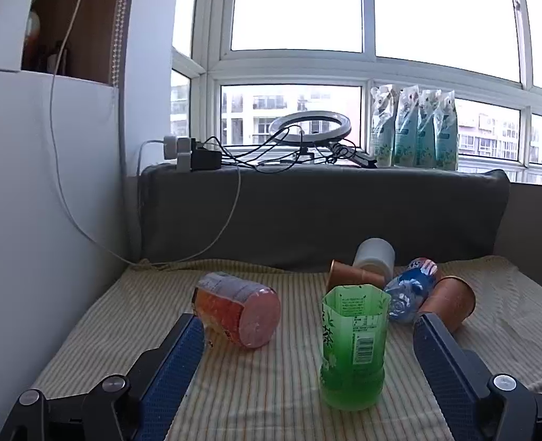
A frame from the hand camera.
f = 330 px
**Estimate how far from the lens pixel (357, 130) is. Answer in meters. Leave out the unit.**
1.37

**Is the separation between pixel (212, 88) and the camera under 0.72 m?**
no

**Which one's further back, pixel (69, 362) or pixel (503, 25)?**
pixel (503, 25)

